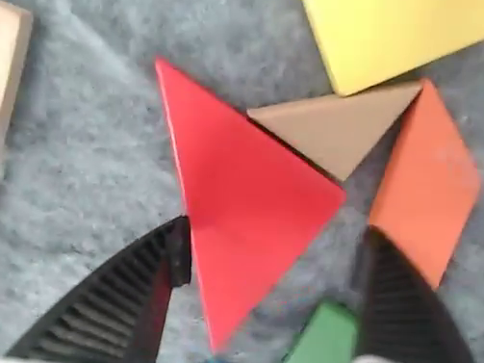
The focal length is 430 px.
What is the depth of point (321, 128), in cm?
12.5
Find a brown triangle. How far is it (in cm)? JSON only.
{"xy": [337, 129], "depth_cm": 12.5}
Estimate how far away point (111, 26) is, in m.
0.12
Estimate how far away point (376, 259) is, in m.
0.11
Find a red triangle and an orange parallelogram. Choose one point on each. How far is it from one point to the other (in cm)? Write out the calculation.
Red triangle: at (243, 197), depth ≈ 12.9 cm
Orange parallelogram: at (427, 184), depth ≈ 12.9 cm
Difference across the image ≈ 5.4 cm
Depth difference = 12.9 - 12.9 = 0.0 cm
Total distance = √(difference across the image² + depth difference²) = √(5.4² + 0.0²) = 5.4 cm
